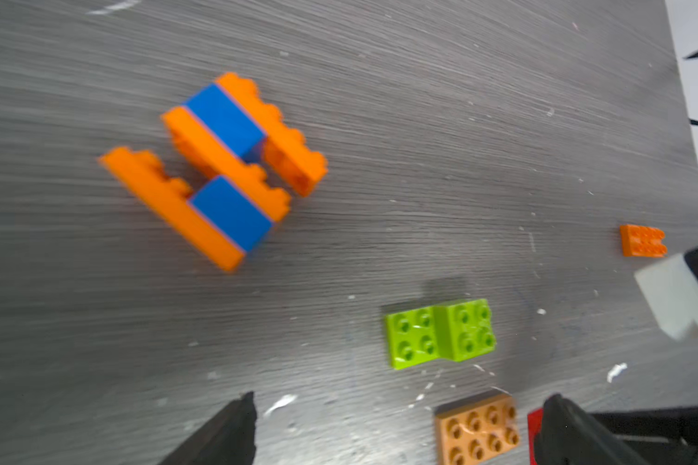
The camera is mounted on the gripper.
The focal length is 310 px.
Query: Suppose you drive the end effector forward by 54 mm. Would you still come up short of the lime green lego brick at [464, 333]? (Y/N)
Result: Y.
Query: What left-right shift would put the TCP in line with the lime green lego brick at [464, 333]?
Result: 45 mm to the right.
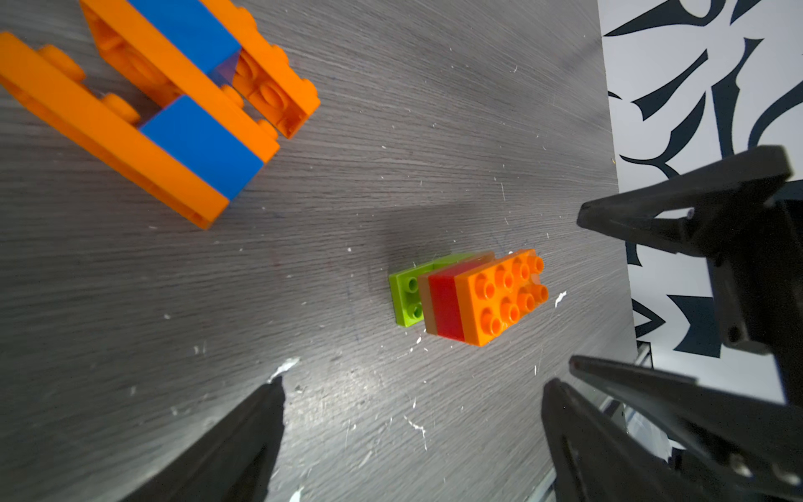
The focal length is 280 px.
Query: Suppose you drive the end effector forward by 34 mm. Would you still come up short of the orange-and-blue lego assembly at [188, 49]? (Y/N)
Result: Y.
Query: What left-right shift would put the TCP in line with the orange-and-blue lego assembly at [188, 49]?
Result: 77 mm to the left.
